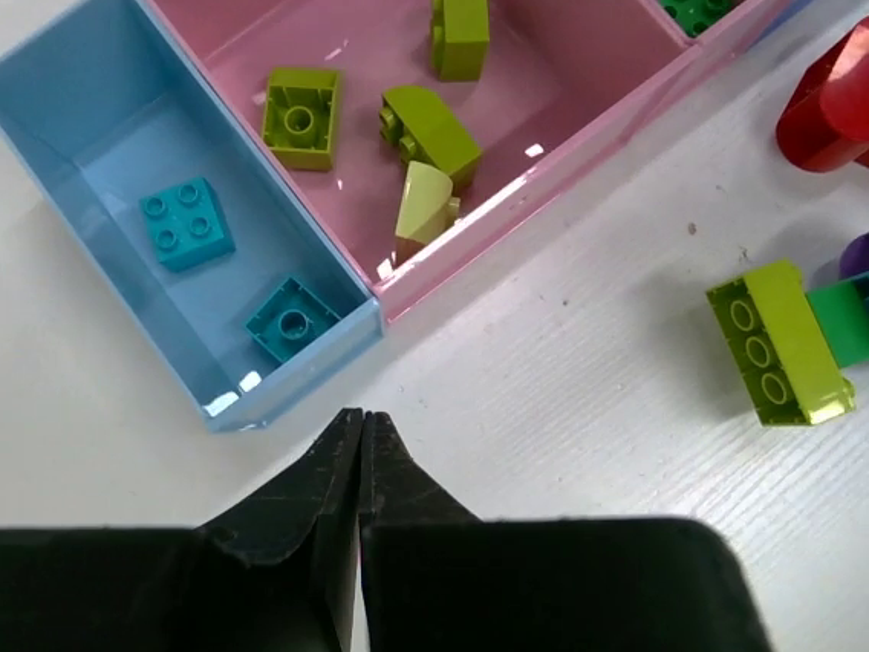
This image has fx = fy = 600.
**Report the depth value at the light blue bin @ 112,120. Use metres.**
0.283 m.

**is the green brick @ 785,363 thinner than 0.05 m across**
Yep.

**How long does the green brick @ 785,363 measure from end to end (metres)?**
0.063 m.

